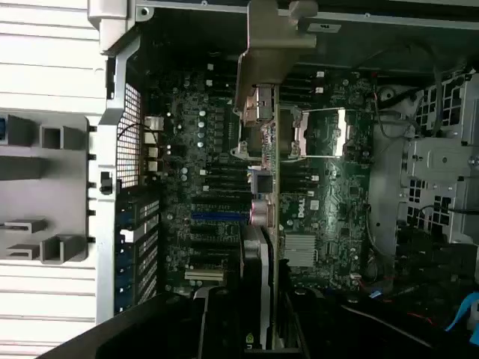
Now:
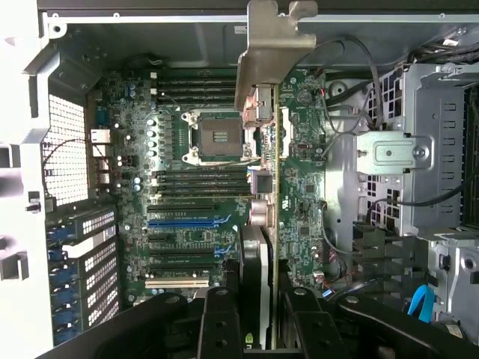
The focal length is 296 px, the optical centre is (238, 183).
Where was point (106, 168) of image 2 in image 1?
[155, 156]
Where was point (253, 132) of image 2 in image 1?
[303, 131]
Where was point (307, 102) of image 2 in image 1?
[358, 104]
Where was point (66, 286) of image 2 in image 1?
[121, 270]
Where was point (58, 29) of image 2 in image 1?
[144, 12]
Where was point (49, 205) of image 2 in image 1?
[117, 187]
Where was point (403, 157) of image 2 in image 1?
[459, 165]
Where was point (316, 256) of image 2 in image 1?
[356, 257]
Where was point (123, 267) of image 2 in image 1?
[162, 256]
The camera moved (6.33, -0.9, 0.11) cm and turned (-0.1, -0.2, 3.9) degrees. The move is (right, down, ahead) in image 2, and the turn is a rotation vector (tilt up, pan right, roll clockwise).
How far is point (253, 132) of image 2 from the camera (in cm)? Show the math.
Match in image 1: (303, 131)
Lens distortion: small
With the camera's turn undone = (303, 131) rotated by (0.1, 0.2, -3.9) degrees = (300, 126)
Disparity in x = 300 - 253 = 47 px
Pixels from centre = 300 - 238 = 62 px
Depth = (focal length × move right - pixels from centre × move ahead) / disparity = (296 × 6.33 - 62 × 0.11) / 47 = (1873.68 - 6.82) / 47 = 1866.86 / 47 = 39.7 cm
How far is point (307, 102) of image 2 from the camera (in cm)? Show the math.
Match in image 1: (358, 104)
Lens distortion: small
With the camera's turn undone = (358, 104) rotated by (0.1, 0.2, -3.9) degrees = (354, 95)
Disparity in x = 354 - 307 = 47 px
Pixels from centre = 354 - 238 = 116 px
Depth = (focal length × move right - pixels from centre × move ahead) / disparity = (296 × 6.33 - 116 × 0.11) / 47 = (1873.68 - 12.76) / 47 = 1860.92 / 47 = 39.6 cm
